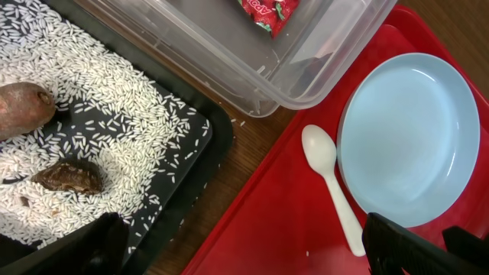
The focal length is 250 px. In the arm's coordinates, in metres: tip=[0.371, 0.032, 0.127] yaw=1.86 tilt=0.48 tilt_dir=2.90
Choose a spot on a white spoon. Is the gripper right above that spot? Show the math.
White spoon: pixel (318, 144)
Where the gripper would land: (206, 169)
Gap right in the picture ≈ 0.108 m
Gap up in the picture ≈ 0.021 m
Picture right, in the arm's axes = (cos(yaw), sin(yaw)) = (cos(1.86), sin(1.86)) = (-0.285, 0.958)
Picture up, in the arm's axes = (-sin(yaw), cos(yaw)) = (-0.958, -0.285)
Move = gap right × picture right + gap up × picture up = 0.108 × (-0.285, 0.958) + 0.021 × (-0.958, -0.285) = (-0.051, 0.097) m
Target = tip + move = (0.371, 0.032) + (-0.051, 0.097) = (0.320, 0.129) m
Distance to move = √((-0.051)² + 0.097²) = 0.110 m
Lined up (within 0.02 m)? 0.110 ≥ 0.02, so no
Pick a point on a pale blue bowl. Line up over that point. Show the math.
Pale blue bowl: pixel (409, 131)
Where the gripper would land: (206, 169)
Gap right in the picture ≈ 0.228 m
Gap up in the picture ≈ 0.036 m
Picture right, in the arm's axes = (cos(yaw), sin(yaw)) = (cos(1.86), sin(1.86)) = (-0.285, 0.958)
Picture up, in the arm's axes = (-sin(yaw), cos(yaw)) = (-0.958, -0.285)
Move = gap right × picture right + gap up × picture up = 0.228 × (-0.285, 0.958) + 0.036 × (-0.958, -0.285) = (-0.099, 0.208) m
Target = tip + move = (0.371, 0.032) + (-0.099, 0.208) = (0.272, 0.240) m
Distance to move = √((-0.099)² + 0.208²) = 0.230 m
Lined up before the move (within 0.02 m)? 0.230 ≥ 0.02, so no
